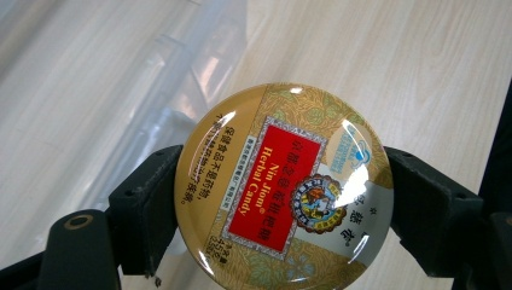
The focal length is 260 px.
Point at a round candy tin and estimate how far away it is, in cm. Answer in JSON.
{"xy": [283, 190], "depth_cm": 7.7}
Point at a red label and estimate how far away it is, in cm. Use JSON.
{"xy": [262, 221], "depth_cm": 7.7}
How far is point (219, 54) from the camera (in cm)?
23.3
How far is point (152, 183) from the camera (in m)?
0.072
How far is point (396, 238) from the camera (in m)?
0.205
